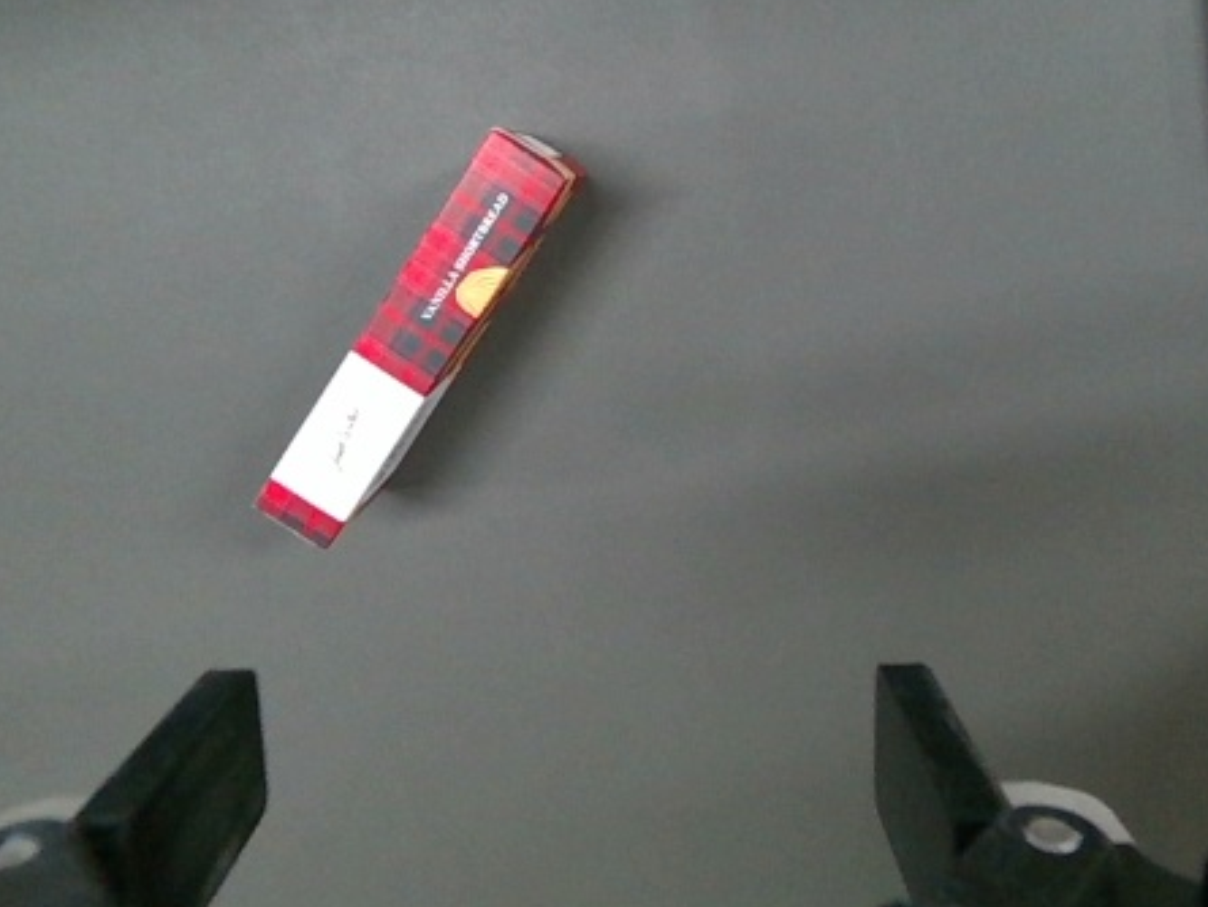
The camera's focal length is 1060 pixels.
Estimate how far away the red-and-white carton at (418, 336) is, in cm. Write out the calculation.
Real size ~ 4.5 cm
Endpoints: (377, 310), (459, 363)
Size in pixels = sqrt((459 - 377)**2 + (363 - 310)**2) = 98 px
Distance from the camera = focal length * real size / size in pixels = 1060 * 4.5 / 98 = 48.7 cm
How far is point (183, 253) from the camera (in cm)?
54.5
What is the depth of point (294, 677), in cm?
58.9
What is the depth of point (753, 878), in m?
0.602
